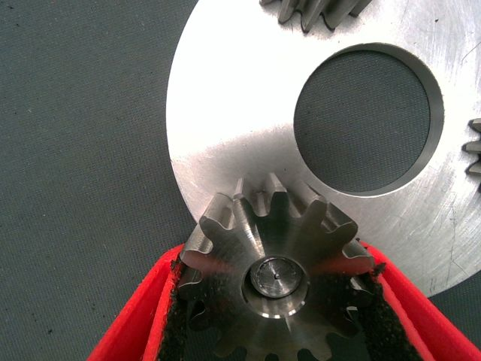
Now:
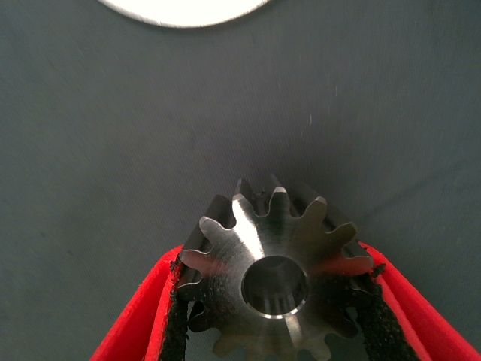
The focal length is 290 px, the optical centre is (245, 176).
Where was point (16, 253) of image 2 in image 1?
out of view
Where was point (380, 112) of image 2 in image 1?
out of view
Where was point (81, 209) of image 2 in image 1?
out of view
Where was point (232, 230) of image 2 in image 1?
moved
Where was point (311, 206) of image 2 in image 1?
on the gripper
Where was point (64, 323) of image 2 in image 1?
out of view
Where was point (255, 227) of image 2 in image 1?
moved
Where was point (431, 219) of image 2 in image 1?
out of view
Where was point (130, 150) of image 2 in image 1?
out of view
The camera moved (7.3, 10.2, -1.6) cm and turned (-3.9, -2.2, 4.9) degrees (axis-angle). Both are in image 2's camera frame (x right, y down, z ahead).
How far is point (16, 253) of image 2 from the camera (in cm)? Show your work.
Same point in image 1: out of view, so can't triangulate
Depth by eye ~ 15.4 cm
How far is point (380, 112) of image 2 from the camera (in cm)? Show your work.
Same point in image 1: out of view, so can't triangulate
Depth by eye ~ 13.6 cm
